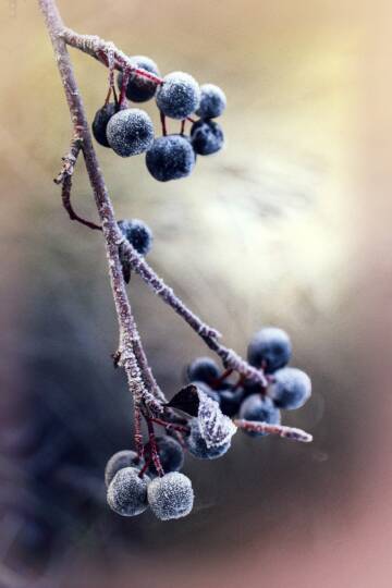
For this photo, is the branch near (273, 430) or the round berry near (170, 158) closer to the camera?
The branch, it seems.
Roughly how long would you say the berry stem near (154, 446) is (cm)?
Roughly 1.1 centimetres.
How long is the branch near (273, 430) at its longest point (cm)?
Roughly 1.4 centimetres.
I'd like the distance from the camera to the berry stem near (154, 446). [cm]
The berry stem near (154, 446) sits about 15.1 centimetres away.
